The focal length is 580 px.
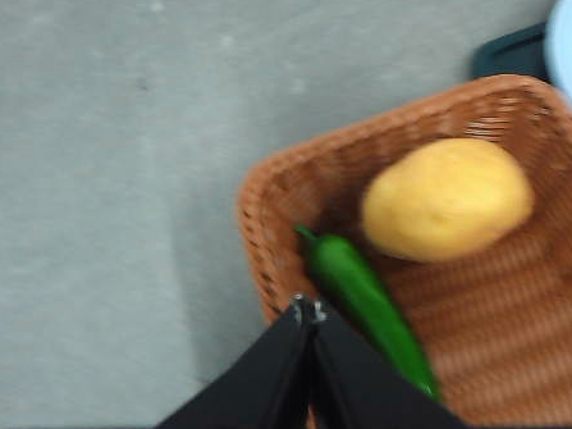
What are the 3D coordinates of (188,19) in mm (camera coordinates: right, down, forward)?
(-85, -170, 508)

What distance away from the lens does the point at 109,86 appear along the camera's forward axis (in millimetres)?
492

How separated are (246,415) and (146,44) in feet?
1.54

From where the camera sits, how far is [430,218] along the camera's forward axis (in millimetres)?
304

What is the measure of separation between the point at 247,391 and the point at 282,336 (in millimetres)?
21

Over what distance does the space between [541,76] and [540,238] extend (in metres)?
0.13

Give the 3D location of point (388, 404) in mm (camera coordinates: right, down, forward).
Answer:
(15, 28, 85)

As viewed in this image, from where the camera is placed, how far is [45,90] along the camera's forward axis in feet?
1.66

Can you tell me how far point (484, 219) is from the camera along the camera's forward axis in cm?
30.2

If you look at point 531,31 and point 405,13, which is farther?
point 405,13

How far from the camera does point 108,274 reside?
0.41 metres

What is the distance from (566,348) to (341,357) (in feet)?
0.86

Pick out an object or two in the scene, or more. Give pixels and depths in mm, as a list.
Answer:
- potato [447,200]: 302 mm
- wicker basket [554,313]: 325 mm

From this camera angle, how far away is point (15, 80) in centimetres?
51.8

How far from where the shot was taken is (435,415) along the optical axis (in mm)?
82

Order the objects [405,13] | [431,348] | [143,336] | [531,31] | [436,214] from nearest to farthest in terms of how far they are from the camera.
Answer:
[436,214]
[431,348]
[143,336]
[531,31]
[405,13]

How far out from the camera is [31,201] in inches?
17.90

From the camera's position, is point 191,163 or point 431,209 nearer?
point 431,209
